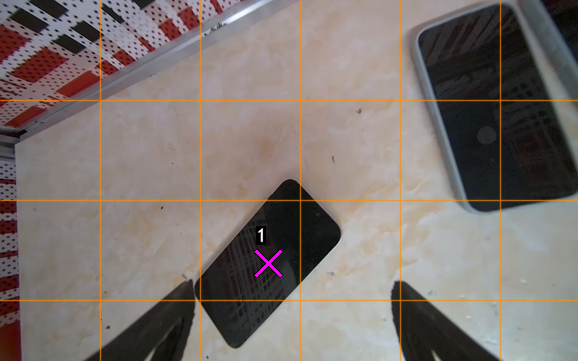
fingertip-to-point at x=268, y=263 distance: 0.09 m
